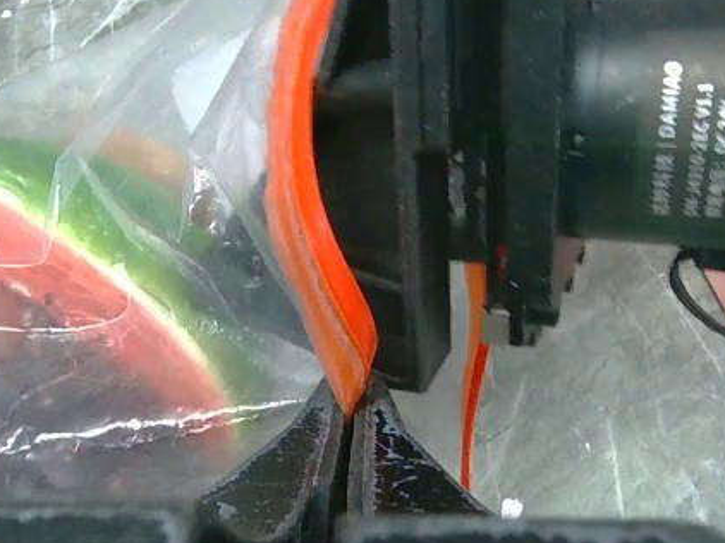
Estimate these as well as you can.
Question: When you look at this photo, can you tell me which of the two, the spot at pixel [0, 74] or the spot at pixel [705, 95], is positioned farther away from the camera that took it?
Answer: spot at pixel [0, 74]

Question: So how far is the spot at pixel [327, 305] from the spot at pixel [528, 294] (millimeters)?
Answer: 41

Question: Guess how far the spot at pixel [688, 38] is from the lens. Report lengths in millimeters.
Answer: 121

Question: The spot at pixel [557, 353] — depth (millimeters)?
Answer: 285

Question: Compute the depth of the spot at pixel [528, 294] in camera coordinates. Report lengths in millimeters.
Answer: 136

